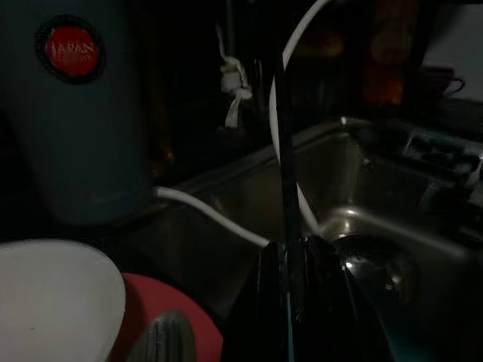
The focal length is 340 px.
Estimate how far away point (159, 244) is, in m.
0.378
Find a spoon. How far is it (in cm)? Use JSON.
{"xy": [157, 356], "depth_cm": 19.1}
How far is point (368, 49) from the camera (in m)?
0.669
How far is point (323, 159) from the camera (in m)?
0.616
